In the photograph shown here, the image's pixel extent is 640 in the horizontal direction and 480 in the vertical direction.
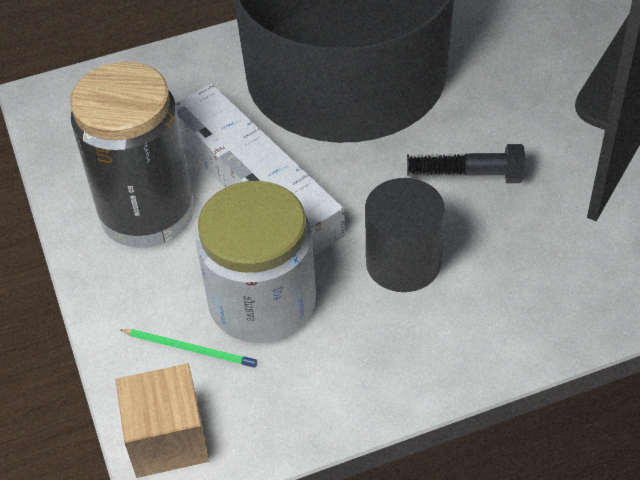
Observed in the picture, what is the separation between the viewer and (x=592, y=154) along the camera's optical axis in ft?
3.47

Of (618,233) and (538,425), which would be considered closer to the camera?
(618,233)

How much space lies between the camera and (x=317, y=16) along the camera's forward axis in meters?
1.19

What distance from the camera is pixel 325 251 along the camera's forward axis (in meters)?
1.00

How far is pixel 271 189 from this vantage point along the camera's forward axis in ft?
2.97

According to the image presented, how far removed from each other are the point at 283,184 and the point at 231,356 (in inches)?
6.29

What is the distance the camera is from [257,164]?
3.327ft

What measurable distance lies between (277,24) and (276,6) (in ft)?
0.07

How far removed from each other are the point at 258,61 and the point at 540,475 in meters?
0.87

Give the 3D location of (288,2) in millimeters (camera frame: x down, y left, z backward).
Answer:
(-236, 31, -1172)

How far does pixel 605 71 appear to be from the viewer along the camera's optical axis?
3.642ft

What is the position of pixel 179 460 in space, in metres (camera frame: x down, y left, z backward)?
(0.162, 0.103, -0.866)

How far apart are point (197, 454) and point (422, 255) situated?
235 millimetres

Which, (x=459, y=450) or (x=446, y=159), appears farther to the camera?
(x=459, y=450)

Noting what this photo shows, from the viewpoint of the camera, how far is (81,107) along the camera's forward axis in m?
0.91

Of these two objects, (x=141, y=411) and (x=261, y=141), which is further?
(x=261, y=141)

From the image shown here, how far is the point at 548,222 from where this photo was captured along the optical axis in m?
1.01
